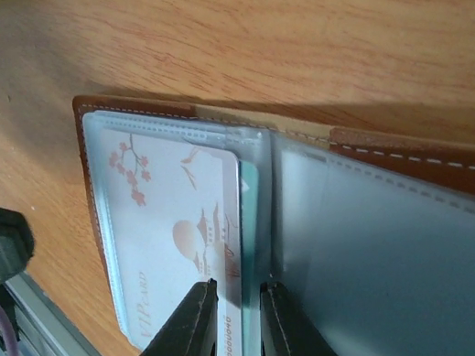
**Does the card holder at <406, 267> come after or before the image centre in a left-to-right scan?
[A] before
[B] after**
[B]

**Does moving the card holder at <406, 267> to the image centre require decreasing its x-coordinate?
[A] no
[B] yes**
[B]

